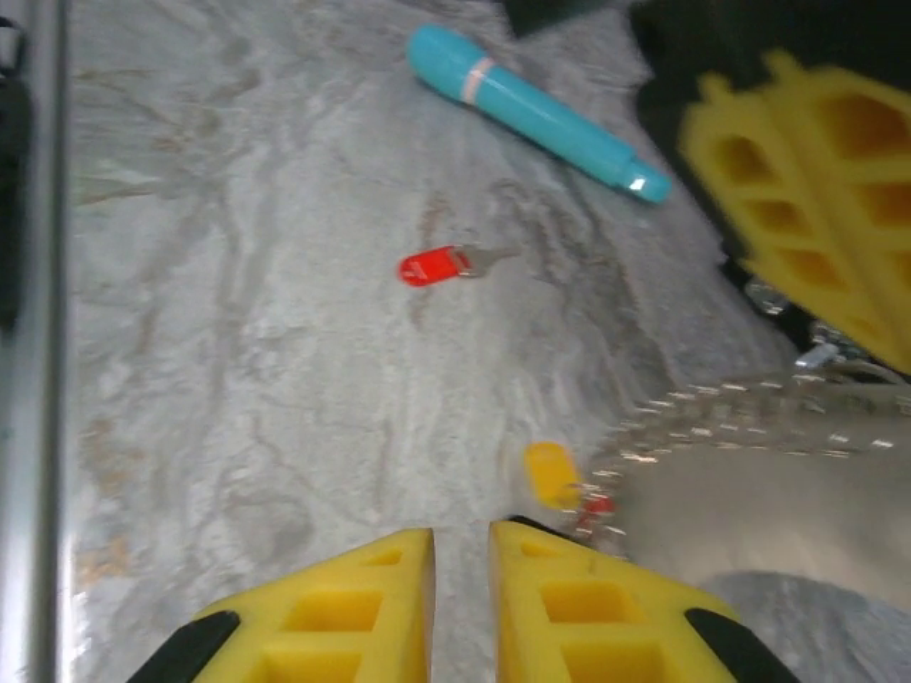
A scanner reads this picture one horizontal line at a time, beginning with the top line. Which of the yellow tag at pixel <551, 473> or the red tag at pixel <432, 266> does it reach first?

the red tag

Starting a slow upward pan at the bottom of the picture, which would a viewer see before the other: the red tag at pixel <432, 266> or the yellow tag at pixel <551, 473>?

the yellow tag

